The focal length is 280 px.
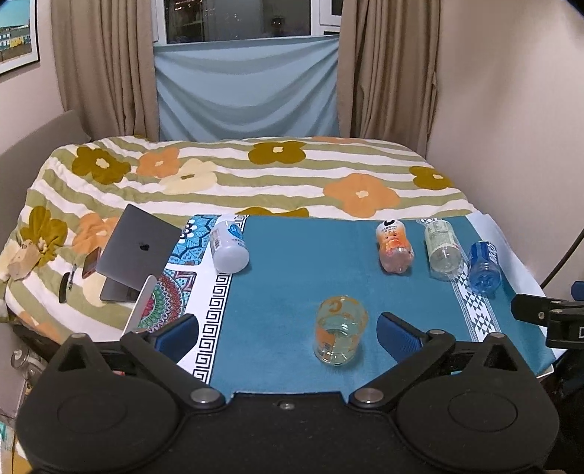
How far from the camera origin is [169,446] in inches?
1.55

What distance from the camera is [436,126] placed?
4.465 ft

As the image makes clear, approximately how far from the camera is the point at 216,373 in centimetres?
32.7

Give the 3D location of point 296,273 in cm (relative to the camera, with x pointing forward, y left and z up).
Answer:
(46.8, -0.8, -6.2)

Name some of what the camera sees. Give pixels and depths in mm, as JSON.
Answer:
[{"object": "teal cloth", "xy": [311, 262], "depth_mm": 487}, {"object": "laptop", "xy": [136, 251], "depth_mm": 688}, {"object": "flowered bedspread", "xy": [255, 173], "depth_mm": 1122}]

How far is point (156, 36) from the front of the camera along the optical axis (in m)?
1.194

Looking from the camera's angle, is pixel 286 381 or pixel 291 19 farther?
pixel 291 19

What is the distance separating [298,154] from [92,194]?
37.06 inches

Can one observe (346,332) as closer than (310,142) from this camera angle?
Yes

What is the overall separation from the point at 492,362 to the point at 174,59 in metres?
1.837

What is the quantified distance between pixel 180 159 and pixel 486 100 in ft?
4.799

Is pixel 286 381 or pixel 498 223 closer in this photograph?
pixel 286 381

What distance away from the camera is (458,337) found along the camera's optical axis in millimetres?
357

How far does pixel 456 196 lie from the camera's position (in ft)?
3.136

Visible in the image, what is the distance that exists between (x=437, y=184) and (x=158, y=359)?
1224 mm

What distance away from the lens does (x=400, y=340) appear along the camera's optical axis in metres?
0.112

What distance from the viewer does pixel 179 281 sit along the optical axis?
451 millimetres

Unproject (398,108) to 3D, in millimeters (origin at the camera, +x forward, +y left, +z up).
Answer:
(1475, -650, 792)
